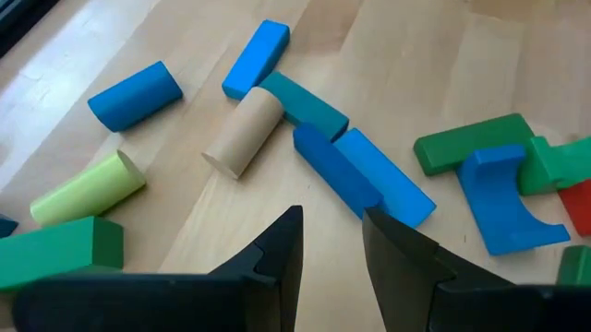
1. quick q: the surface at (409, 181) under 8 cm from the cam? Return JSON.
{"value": false}
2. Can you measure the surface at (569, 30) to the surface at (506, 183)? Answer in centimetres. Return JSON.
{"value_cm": 17.5}
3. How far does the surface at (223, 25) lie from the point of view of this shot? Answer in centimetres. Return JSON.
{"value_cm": 27.6}
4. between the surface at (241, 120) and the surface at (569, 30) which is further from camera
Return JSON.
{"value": "surface at (569, 30)"}
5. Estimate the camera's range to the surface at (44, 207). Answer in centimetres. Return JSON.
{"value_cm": 18.3}
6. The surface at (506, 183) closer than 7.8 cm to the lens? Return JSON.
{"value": false}
